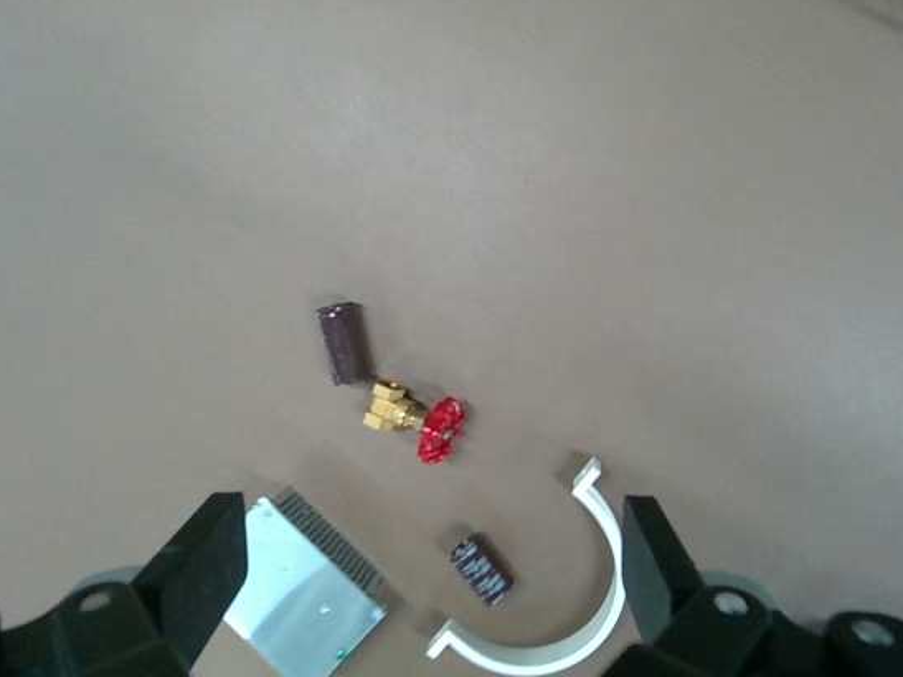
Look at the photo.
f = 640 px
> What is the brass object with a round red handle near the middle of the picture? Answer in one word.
Valve
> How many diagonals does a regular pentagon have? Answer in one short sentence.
A regular pentagon has five diagonals.
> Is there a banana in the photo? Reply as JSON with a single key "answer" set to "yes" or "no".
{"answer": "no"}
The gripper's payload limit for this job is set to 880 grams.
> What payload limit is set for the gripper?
The gripper's payload limit is set to 880 grams.
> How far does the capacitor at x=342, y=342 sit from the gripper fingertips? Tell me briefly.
338 millimeters from the fingertips.
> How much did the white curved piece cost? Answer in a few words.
Can't tell from the photo.
